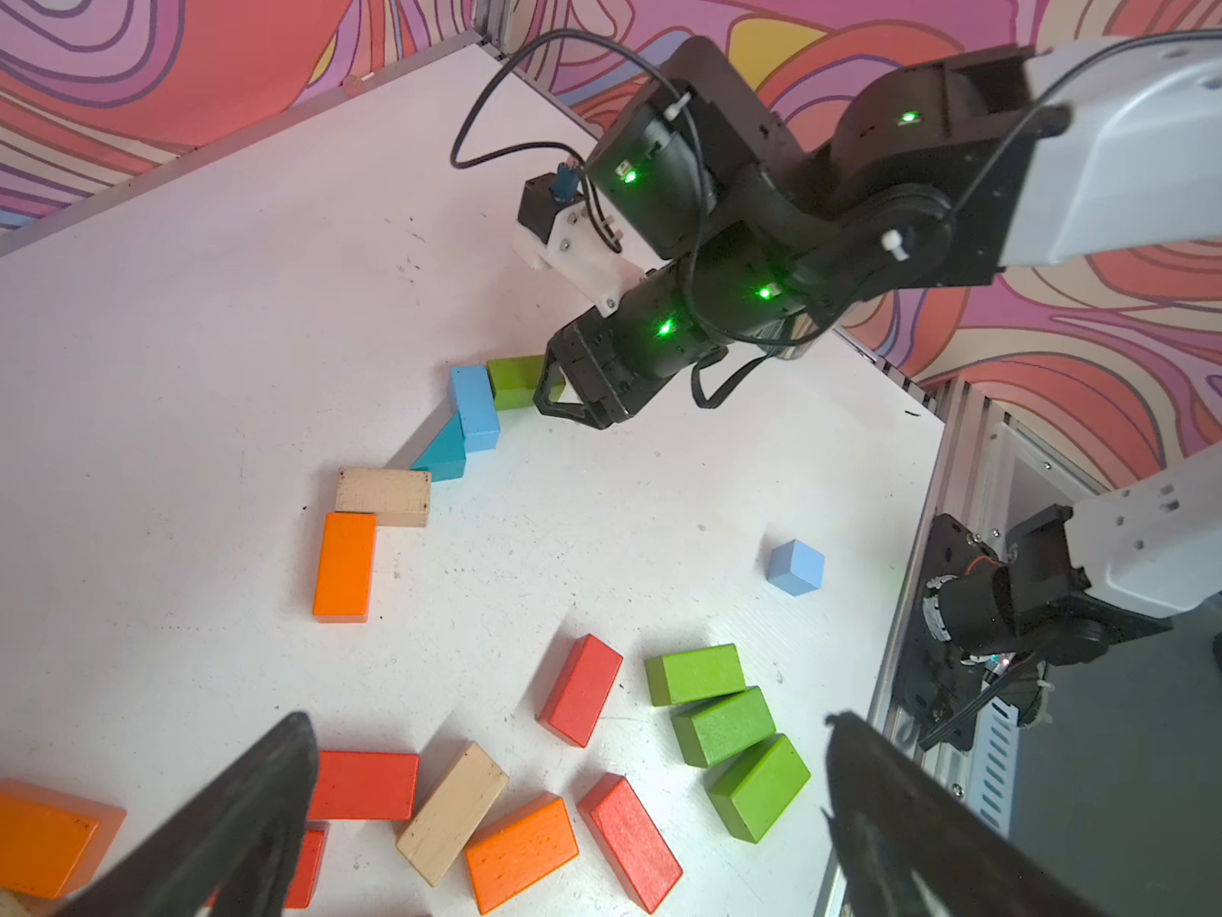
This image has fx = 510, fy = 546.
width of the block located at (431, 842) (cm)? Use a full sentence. Side to side, the width of the block located at (431, 842) is about 2.9 cm.
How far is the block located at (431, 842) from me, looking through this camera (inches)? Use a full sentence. The block located at (431, 842) lies at roughly 10.6 in from the camera.
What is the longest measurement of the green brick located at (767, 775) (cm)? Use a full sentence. Measured end to end, the green brick located at (767, 775) is approximately 6.5 cm.
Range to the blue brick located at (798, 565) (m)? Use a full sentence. From the lens, the blue brick located at (798, 565) is about 0.408 m away.
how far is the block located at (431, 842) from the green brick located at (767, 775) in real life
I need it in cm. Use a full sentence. distance from the green brick located at (767, 775) to the block located at (431, 842) is roughly 21.3 cm
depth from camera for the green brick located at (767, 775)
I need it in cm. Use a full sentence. In this image, the depth of the green brick located at (767, 775) is roughly 33.5 cm.
